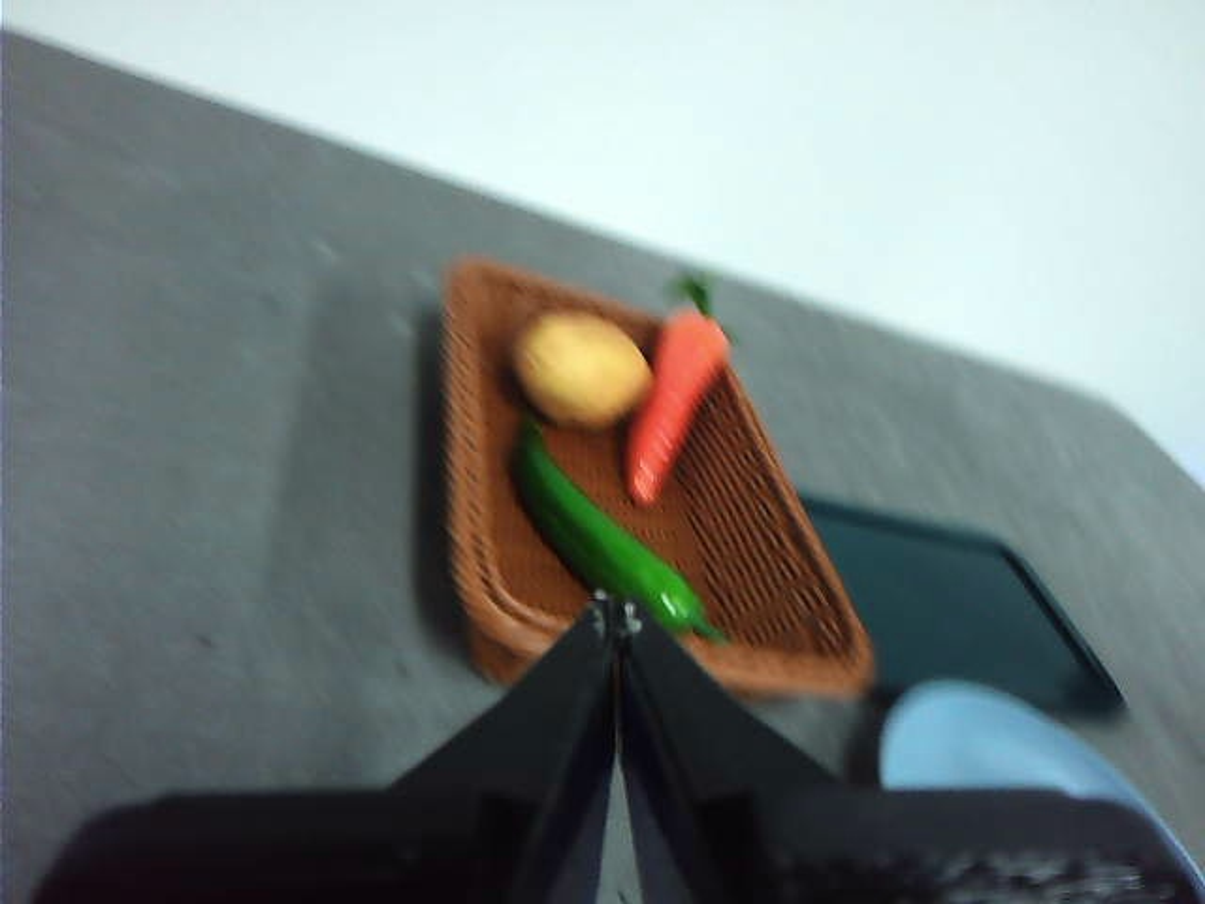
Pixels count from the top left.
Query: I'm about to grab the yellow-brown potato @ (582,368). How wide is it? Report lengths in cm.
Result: The yellow-brown potato @ (582,368): about 7.9 cm.
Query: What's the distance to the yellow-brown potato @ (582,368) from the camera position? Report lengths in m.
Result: Around 0.482 m.
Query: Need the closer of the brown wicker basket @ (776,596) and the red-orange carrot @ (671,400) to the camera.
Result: The brown wicker basket is nearer.
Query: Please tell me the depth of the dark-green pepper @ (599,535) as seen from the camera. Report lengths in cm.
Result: It's roughly 40.8 cm from the lens.
